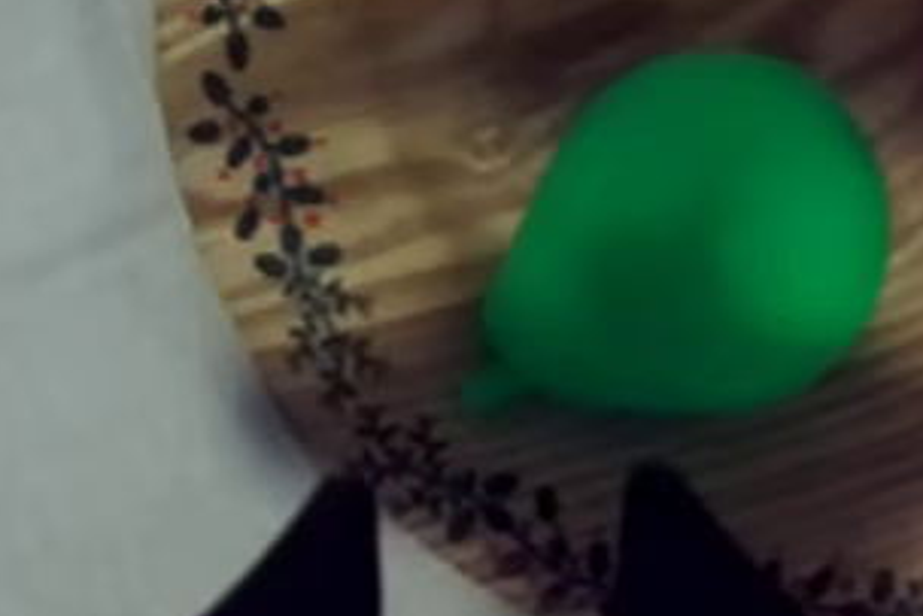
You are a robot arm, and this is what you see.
In reality, the pear is 6.4 centimetres wide.
